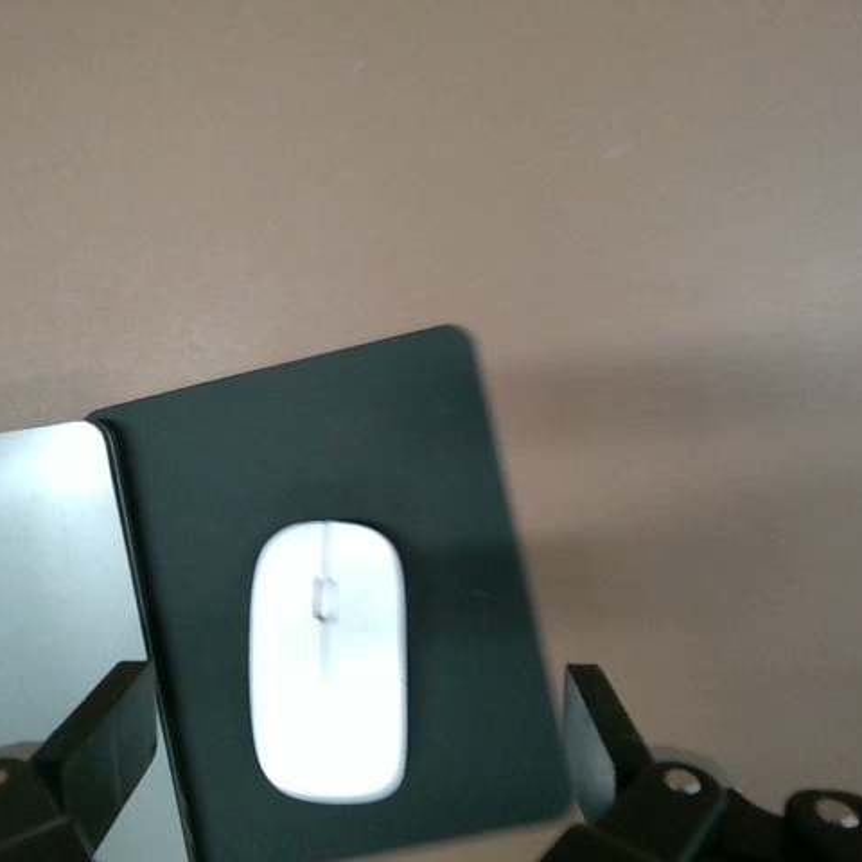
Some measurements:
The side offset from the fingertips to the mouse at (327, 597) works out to 1.9 cm left.
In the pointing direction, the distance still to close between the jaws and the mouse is 10.3 cm.
